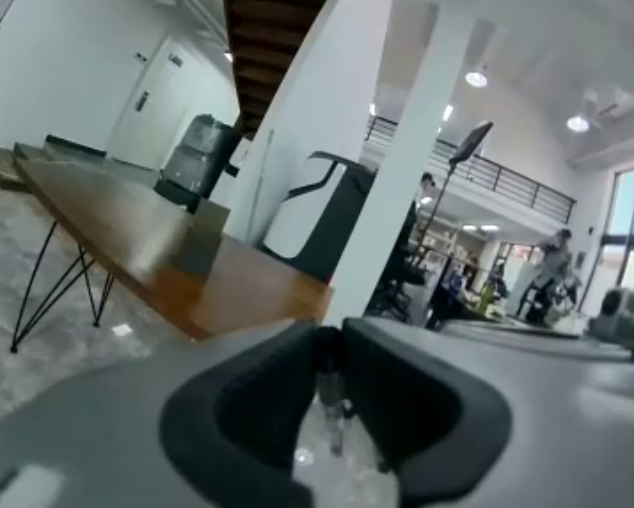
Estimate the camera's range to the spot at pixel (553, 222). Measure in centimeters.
556.5 cm

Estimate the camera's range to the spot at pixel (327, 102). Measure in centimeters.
208.9 cm

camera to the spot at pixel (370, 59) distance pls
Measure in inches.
102.5 in

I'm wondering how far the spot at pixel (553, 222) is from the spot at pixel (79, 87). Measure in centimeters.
957.9 cm

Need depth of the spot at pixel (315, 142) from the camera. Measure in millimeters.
2295 mm

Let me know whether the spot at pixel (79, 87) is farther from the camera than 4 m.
no

